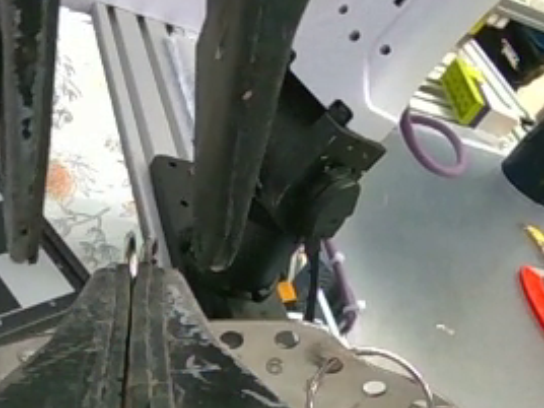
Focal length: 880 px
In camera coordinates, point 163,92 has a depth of 28.0 inches.
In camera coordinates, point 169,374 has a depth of 3.7 inches.
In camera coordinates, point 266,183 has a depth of 19.2 inches.
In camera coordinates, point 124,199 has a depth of 22.9 inches.
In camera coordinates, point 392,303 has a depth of 25.6 inches.
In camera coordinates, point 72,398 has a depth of 3.4 inches.
